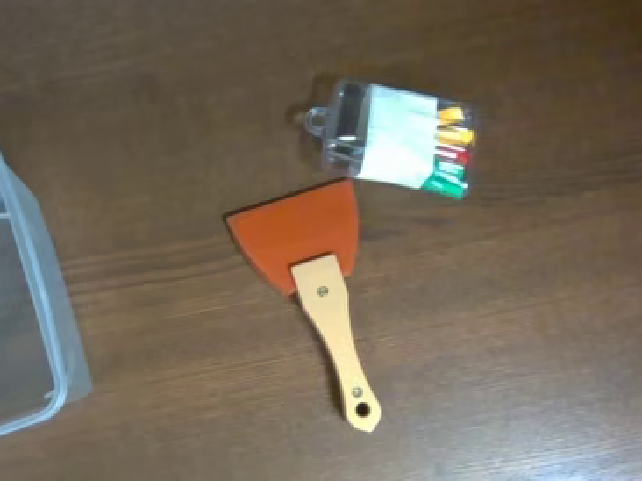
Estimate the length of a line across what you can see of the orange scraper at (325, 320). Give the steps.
True size ≈ 18.0 cm
Edge pixels: (287, 196), (359, 429)
Size in pixels = √((359 − 287)² + (429 − 196)²) = 244 px
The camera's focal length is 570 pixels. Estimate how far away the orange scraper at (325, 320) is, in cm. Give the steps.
Depth = focal length × true size / size in pixels = 570 × 18.0 / 244 = 42.0 cm
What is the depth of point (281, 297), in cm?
43.0
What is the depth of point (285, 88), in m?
0.45
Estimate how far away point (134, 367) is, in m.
0.42
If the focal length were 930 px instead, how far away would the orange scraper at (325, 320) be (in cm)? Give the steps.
Depth = focal length × true size / size in pixels = 930 × 18.0 / 244 = 68.6 cm
